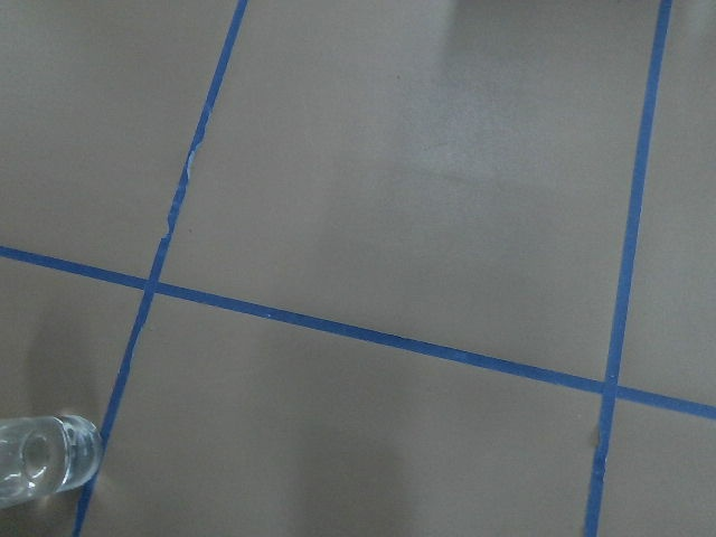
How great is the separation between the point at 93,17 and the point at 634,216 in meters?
0.563

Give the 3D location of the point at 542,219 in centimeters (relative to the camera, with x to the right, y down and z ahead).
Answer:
(15.9, -4.1, 45.1)

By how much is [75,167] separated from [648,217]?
528 mm

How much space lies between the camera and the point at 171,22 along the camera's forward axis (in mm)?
524

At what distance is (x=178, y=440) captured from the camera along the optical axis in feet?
1.438

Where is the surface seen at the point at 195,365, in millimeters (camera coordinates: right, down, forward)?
(-143, 86, 450)

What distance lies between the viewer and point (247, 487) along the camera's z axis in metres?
0.426

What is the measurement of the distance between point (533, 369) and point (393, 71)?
30.0 cm

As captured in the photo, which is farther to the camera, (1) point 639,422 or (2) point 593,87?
(2) point 593,87

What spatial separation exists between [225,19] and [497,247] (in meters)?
0.351

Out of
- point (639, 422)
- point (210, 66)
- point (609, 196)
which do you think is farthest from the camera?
point (210, 66)

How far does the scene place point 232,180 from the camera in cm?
48.3

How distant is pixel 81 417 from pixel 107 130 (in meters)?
0.271

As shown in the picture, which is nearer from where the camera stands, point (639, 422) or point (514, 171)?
point (639, 422)

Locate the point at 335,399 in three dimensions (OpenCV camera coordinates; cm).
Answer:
(-2.0, 11.2, 43.4)

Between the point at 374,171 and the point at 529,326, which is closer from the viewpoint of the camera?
the point at 529,326

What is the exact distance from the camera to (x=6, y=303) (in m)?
0.477

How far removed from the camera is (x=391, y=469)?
420mm

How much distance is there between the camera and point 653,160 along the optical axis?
0.454 m

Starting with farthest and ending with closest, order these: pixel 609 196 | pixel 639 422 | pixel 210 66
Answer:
pixel 210 66 > pixel 609 196 > pixel 639 422

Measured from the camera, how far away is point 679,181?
448 millimetres

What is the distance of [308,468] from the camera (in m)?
0.425

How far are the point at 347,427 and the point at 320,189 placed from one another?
21.1 centimetres
